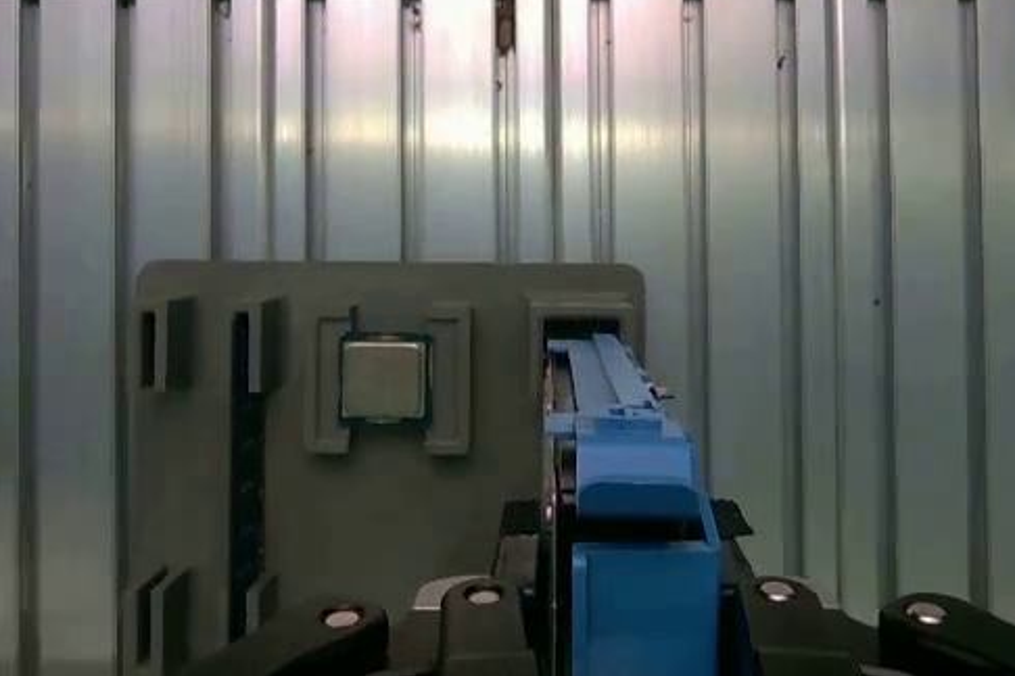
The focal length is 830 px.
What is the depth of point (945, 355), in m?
0.355
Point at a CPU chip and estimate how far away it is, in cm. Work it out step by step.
Pixel: (383, 382)
Opposite edges: (341, 379), (427, 379)
Size in the image = 427 − 341 = 86 px
Real size ≈ 3.4 cm
Depth = focal length × real size / size in the image = 830 × 3.4 / 86 = 32.8 cm
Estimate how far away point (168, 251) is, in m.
0.345
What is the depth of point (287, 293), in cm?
33.8
